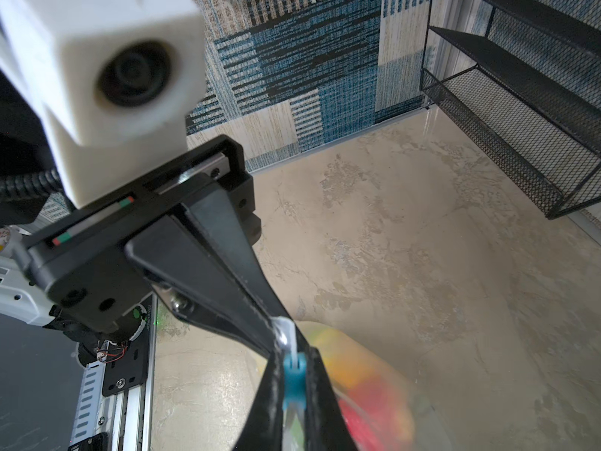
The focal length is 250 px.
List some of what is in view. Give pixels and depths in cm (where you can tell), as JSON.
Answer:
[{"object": "clear strip", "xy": [284, 326]}, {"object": "light-blue slider", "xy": [294, 375], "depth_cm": 8.7}]

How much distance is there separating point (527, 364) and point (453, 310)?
0.092 meters

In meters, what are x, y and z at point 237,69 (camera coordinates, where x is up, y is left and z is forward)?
(0.285, 0.124, 0.489)

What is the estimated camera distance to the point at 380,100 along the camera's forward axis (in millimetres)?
632

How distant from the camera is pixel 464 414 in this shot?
313 mm

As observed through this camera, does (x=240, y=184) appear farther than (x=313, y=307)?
No

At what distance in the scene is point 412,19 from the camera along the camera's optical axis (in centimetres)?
51.2

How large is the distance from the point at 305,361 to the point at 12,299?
1.304ft

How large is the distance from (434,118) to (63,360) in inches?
34.18

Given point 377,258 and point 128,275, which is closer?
point 128,275

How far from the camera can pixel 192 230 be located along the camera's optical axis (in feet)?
0.346

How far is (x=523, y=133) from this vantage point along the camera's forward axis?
479mm

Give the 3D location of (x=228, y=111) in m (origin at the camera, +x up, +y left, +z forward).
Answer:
(0.232, 0.157, 0.543)

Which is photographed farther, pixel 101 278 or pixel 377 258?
pixel 377 258

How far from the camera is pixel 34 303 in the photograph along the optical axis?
0.982ft

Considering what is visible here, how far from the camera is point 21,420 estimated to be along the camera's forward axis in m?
0.401

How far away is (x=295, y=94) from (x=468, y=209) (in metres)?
0.404

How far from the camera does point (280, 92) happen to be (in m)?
0.544
